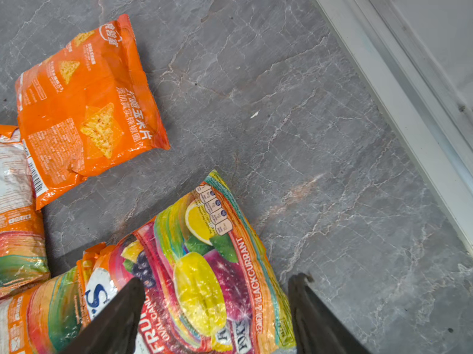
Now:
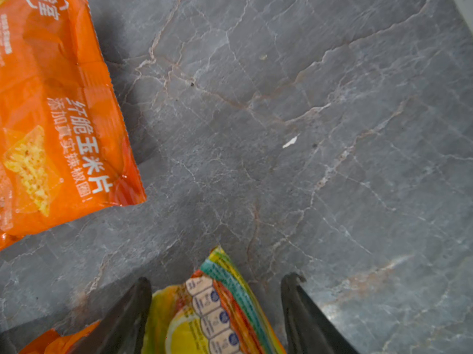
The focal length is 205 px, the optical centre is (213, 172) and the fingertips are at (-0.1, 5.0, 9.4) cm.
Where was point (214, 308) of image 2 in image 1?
[212, 198]
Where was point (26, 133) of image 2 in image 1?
[101, 108]
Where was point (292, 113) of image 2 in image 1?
[255, 98]
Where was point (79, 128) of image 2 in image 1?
[133, 104]
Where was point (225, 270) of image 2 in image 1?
[218, 182]
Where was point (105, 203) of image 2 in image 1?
[148, 145]
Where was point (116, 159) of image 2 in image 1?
[153, 123]
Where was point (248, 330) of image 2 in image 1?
[231, 210]
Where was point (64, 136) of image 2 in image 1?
[125, 108]
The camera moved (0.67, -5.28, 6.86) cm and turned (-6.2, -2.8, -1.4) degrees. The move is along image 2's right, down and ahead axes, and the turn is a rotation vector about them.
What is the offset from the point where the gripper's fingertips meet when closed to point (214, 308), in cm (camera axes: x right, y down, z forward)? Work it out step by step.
In image 1: (212, 198)
Lens distortion: small
With the camera's turn undone = (212, 198) rotated by (6.2, 2.8, 1.4) degrees = (222, 176)
Parallax in y = 176 - 308 = -132 px
Pixels from centre = 176 - 172 = 4 px
Depth = (focal length * move down - pixels from centre * move ahead) / parallax = (205 * (-5.28) - 4 * 6.86) / (-132) = (-1082.4 - 27.44) / (-132) = -1109.84 / (-132) = 8.4 cm
Right of the camera ~ 0.0 cm
Down from the camera ~ 5.2 cm
From the fingertips = (right, down, depth) - fingertips = (0.0, 5.2, 8.4) - (-0.1, 5.0, 9.4) = (0.1, 0.2, -1.0) cm
Between the fingers? yes
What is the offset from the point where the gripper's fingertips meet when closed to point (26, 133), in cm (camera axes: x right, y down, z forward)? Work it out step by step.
In image 1: (101, 108)
Lens distortion: small
With the camera's turn undone = (101, 108) rotated by (6.2, 2.8, 1.4) degrees = (111, 82)
Parallax in x = 111 - 26 = 85 px
Pixels from centre = 111 - 213 = -102 px
Depth = (focal length * move right - pixels from centre * move ahead) / parallax = (205 * 0.67 - (-102) * 6.86) / 85 = (137.35 - (-699.72)) / 85 = 837.07 / 85 = 9.8 cm
Right of the camera = (x - centre x) * depth / focal length = (26 - 213) * 9.8 / 205 = -8.9 cm
Down from the camera = (y - centre y) * depth / focal length = (133 - 172) * 9.8 / 205 = -1.9 cm
From the fingertips = (right, down, depth) - fingertips = (-8.9, -1.9, 9.8) - (-0.1, 5.0, 9.4) = (-8.8, -6.9, 0.4) cm
Between the fingers? no
